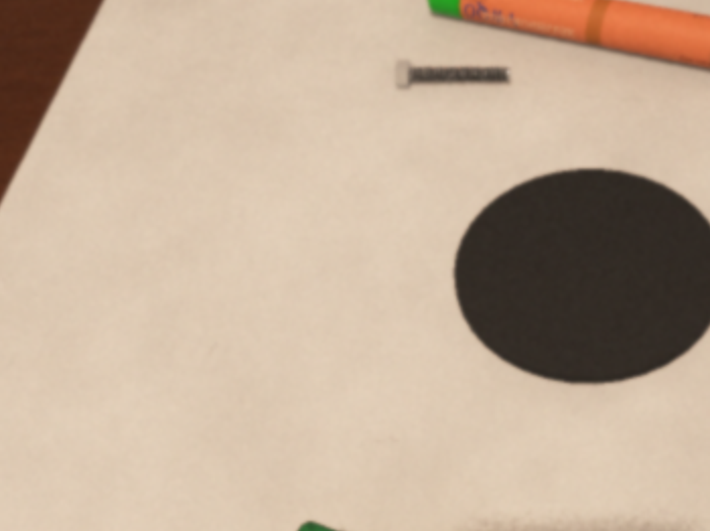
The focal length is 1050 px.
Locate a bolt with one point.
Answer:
(447, 73)

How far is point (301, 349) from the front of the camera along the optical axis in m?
0.345

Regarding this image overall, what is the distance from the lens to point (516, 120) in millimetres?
394

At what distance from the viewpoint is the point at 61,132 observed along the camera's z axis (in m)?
0.434

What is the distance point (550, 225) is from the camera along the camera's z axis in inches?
13.97

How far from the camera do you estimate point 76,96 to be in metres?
0.448

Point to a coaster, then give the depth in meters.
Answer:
(589, 276), 0.339 meters

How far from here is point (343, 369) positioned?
0.338 metres

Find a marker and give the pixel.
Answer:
(611,23)

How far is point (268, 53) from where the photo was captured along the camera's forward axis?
443 millimetres
